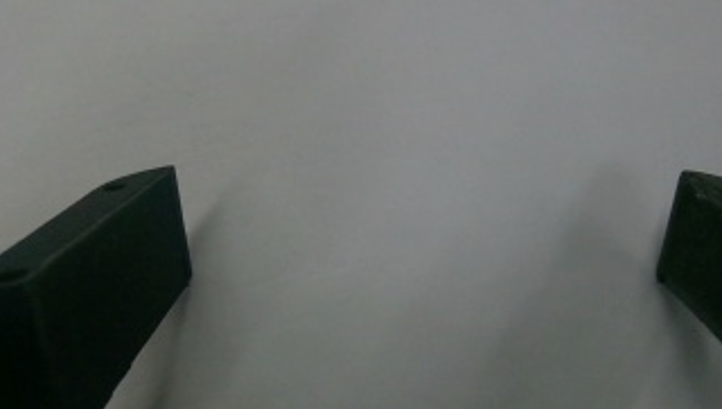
<question>How far is point (621, 75) away from point (407, 82) (cm)?</question>
<answer>6.0 centimeters</answer>
<question>What distance separates point (621, 75) from the camera (cm)?</question>
<answer>13.0 centimeters</answer>
<question>Tell me how far into the scene point (488, 401) sits, measured from the camera. [cm]</question>
<answer>10.3 centimeters</answer>
<question>Is it point (303, 50) or point (80, 213) that's farther from the camera?</question>
<answer>point (303, 50)</answer>
<question>depth from camera for point (409, 240)
[cm]</question>
<answer>11.7 centimeters</answer>
<question>please estimate depth for point (335, 362)
[cm]</question>
<answer>10.8 centimeters</answer>
<question>How far away does point (407, 82) sit from the point where this was shot (cm)?</question>
<answer>13.2 centimeters</answer>
